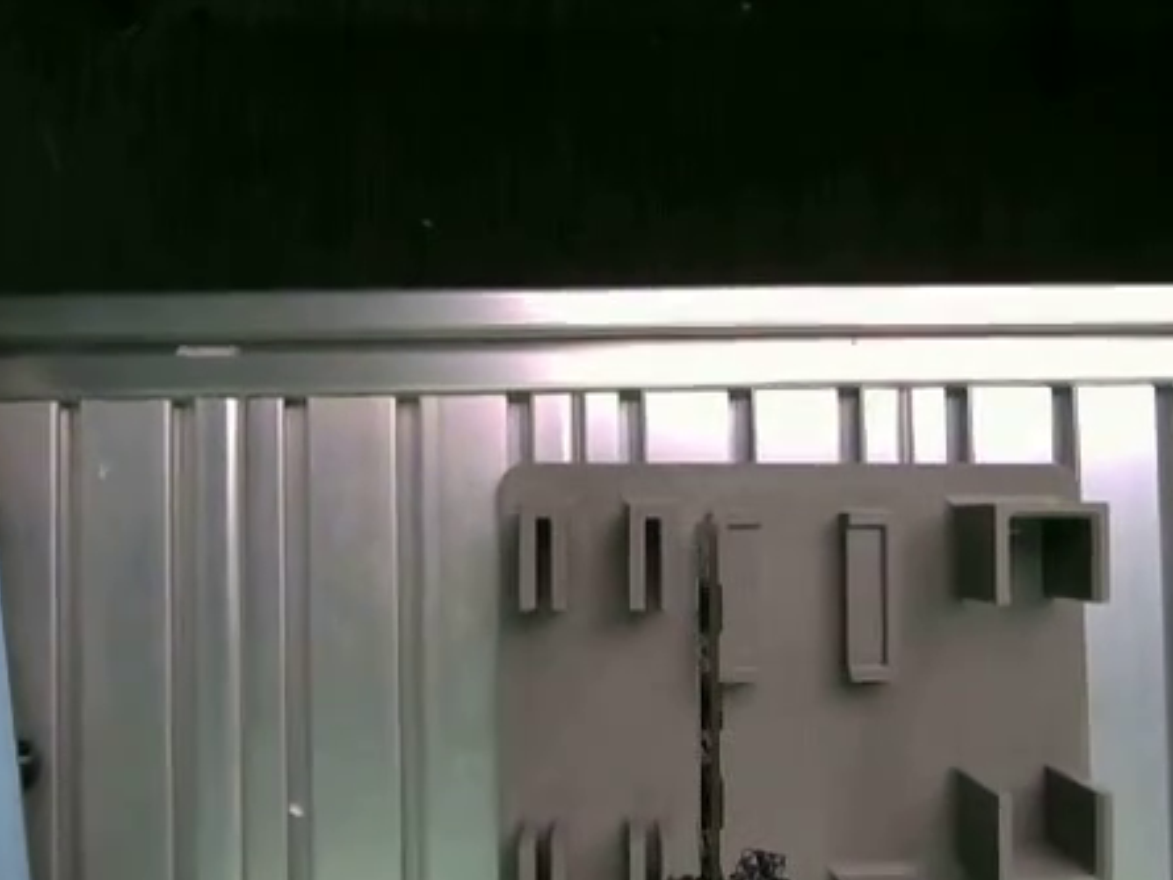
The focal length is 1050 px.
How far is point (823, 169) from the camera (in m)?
1.184
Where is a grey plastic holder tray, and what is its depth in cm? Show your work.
Pixel: (905, 749)
Edges: (502, 744), (1087, 740)
Span in the image = sqrt((1087 - 502)^2 + (744 - 740)^2) = 585 px
True span: about 20.8 cm
Distance from the camera = focal length * true span / span in the image = 1050 * 20.8 / 585 = 37.3 cm
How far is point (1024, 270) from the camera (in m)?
1.201
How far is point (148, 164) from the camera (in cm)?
113.8
